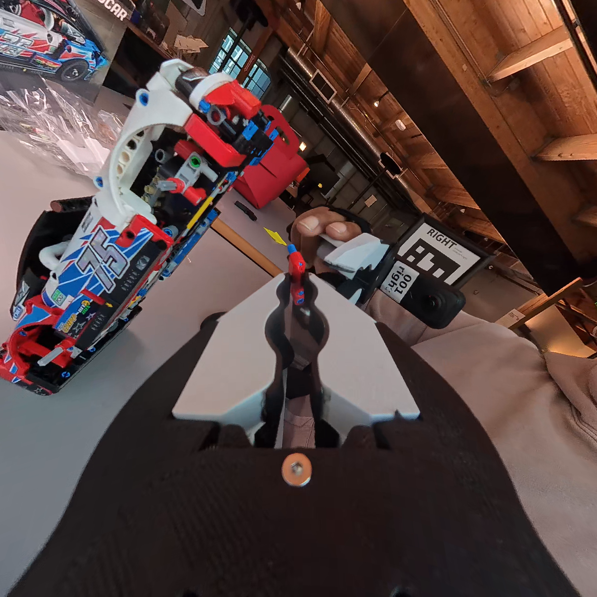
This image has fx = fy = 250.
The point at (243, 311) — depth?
Approx. 10.0 cm

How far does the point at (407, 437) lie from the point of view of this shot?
Approx. 6.0 cm

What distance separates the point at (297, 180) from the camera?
Approx. 351.1 cm

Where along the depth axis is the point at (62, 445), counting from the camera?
Approx. 19.4 cm

